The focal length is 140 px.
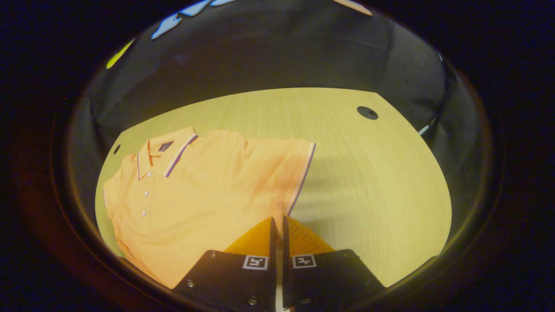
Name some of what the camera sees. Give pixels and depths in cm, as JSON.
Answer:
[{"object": "wooden table", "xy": [368, 173], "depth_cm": 16.2}, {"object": "orange polo shirt", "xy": [204, 190], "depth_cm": 16.5}]

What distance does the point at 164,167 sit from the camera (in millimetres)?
185

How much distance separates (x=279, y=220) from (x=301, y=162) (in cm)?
8.9

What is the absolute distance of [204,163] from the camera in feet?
0.632

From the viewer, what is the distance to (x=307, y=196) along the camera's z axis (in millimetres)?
151

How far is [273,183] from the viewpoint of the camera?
0.548 feet

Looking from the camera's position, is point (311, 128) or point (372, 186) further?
point (311, 128)

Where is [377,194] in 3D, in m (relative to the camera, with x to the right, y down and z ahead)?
(0.126, 0.051, 0.140)

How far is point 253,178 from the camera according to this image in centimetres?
17.4

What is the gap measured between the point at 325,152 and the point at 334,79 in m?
0.298

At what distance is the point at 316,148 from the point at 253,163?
9.4cm

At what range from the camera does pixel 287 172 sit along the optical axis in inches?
6.88

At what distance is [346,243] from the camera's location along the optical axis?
0.358 feet

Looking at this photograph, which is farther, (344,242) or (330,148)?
(330,148)

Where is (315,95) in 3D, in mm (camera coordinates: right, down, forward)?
(94, -183, 308)

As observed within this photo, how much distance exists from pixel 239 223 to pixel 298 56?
15.92 inches

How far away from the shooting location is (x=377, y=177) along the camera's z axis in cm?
15.5

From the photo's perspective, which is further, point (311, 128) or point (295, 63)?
point (295, 63)
